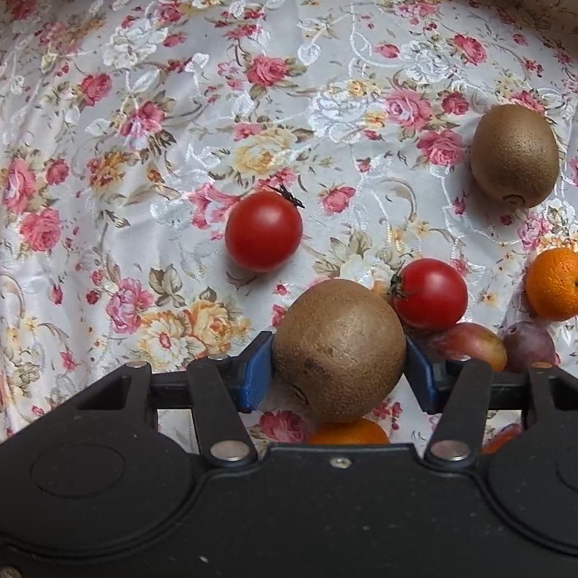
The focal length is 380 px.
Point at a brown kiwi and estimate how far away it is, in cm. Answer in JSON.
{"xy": [339, 347], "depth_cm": 12.4}
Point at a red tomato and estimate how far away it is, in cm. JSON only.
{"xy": [432, 295], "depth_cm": 16.8}
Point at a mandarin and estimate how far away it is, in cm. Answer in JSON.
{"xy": [558, 283], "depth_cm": 18.0}
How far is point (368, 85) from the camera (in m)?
0.207
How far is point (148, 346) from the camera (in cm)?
16.6
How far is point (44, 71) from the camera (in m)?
0.177
